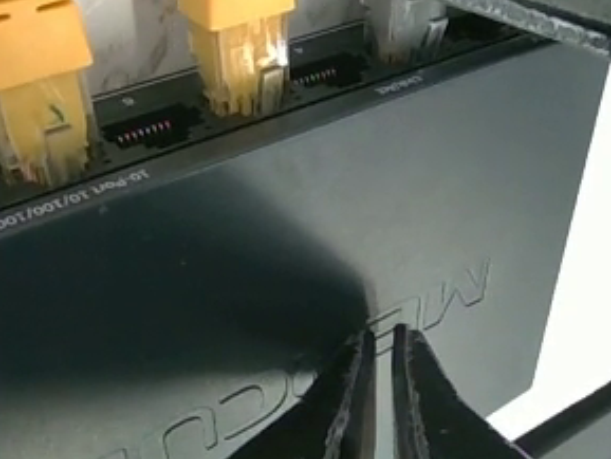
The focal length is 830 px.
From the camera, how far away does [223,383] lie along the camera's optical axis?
136 millimetres

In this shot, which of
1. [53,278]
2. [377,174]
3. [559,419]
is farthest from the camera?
[559,419]

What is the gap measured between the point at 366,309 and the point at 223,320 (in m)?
0.030

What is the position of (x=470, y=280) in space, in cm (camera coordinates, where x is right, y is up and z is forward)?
(3.2, -1.0, 16.0)

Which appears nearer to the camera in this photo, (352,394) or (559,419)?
(352,394)

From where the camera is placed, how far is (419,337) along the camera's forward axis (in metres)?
0.144

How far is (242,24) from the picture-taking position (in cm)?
11.2

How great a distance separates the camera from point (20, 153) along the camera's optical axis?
105 millimetres

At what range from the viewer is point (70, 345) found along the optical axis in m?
0.113

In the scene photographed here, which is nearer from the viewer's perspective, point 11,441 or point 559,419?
point 11,441

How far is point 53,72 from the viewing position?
10.0 centimetres

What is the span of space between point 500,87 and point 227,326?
0.196 feet

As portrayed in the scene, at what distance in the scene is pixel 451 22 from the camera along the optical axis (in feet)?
0.457

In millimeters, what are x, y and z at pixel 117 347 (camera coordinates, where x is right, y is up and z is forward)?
(-26, -17, 118)

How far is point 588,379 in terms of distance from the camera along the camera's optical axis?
294 millimetres

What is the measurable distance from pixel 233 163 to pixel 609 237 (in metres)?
0.167

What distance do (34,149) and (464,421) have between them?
2.46 inches

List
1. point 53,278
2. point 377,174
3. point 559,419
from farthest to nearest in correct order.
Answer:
point 559,419 → point 377,174 → point 53,278

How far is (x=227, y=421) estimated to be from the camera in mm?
141

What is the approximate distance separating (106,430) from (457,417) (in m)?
0.054

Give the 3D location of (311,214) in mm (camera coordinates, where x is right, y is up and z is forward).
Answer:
(1, 2, 127)

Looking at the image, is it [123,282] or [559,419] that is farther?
[559,419]

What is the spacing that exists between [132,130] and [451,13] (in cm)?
5.7
